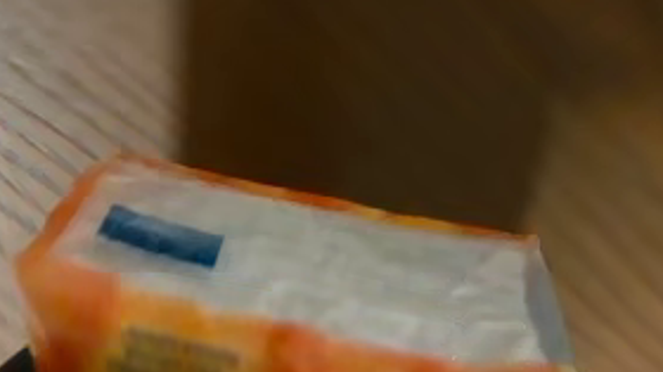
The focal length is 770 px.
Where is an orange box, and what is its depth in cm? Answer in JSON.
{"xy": [306, 356], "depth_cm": 6.7}
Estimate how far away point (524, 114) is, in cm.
13.1
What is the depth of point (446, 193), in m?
0.134
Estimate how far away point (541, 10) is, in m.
0.125
